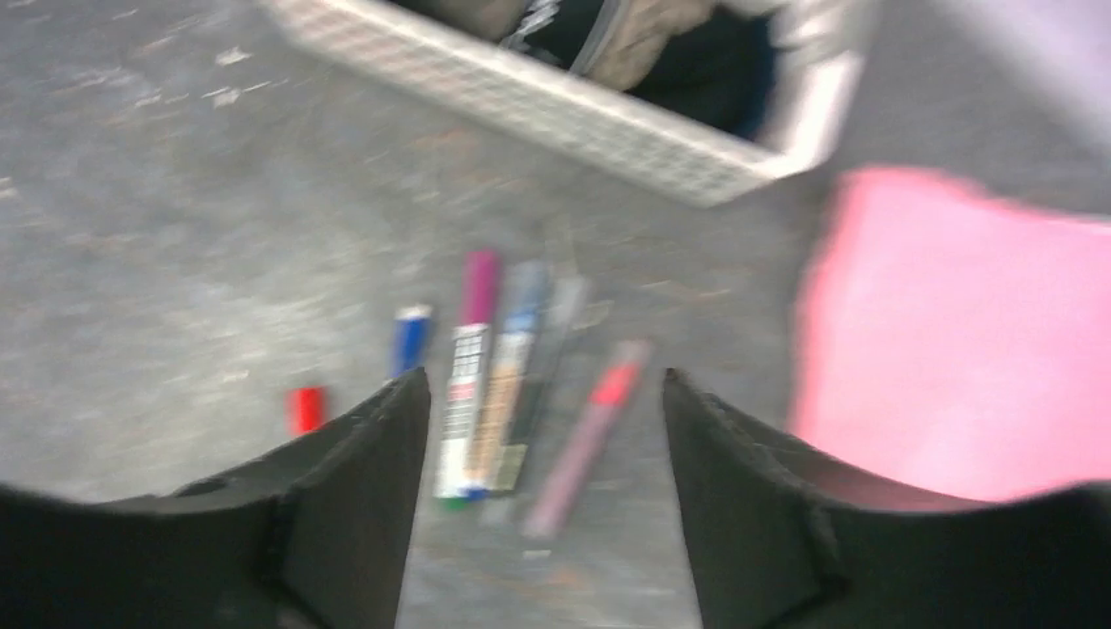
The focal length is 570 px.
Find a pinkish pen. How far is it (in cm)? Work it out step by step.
Position in the image: (587, 439)
Edge pixels: (536, 537), (638, 341)
Span in the image = sqrt((638 - 536)^2 + (537 - 341)^2) = 221 px
True span ≈ 12.3 cm
Distance from the camera = focal length * true span / span in the image = 570 * 12.3 / 221 = 31.7 cm
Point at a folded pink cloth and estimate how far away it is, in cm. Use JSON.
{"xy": [957, 326], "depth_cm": 30.8}
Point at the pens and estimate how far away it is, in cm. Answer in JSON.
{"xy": [505, 389], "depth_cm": 31.0}
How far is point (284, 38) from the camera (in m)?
0.329
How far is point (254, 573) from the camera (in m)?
0.063
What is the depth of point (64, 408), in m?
0.299
